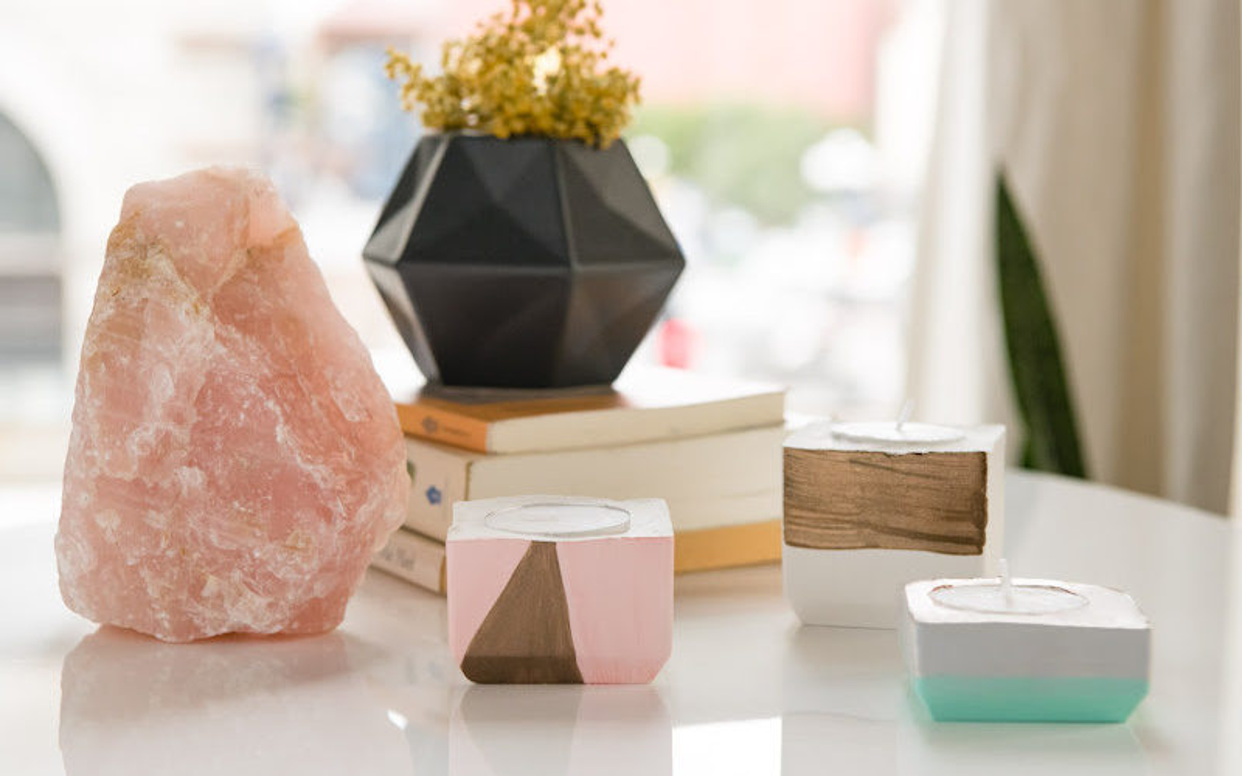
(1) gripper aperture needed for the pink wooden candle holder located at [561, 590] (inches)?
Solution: 2.3
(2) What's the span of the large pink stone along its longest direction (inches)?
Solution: 5.0
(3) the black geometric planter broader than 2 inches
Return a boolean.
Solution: True
